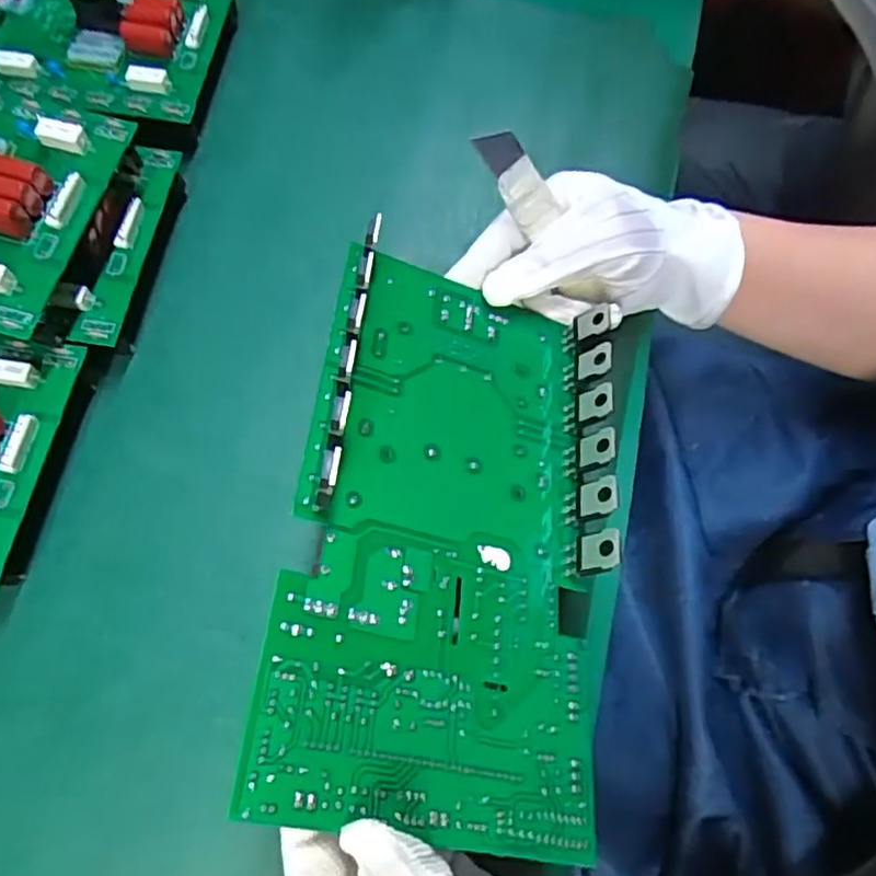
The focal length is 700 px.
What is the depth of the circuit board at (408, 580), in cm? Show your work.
Opposite edges: (379, 216), (295, 823)
True size ≈ 23.8 cm
Size in pixels = √((379 − 295)² + (823 − 216)²) = 613 px
Depth = focal length × true size ÷ size in pixels = 700 × 23.8 ÷ 613 = 27.2 cm
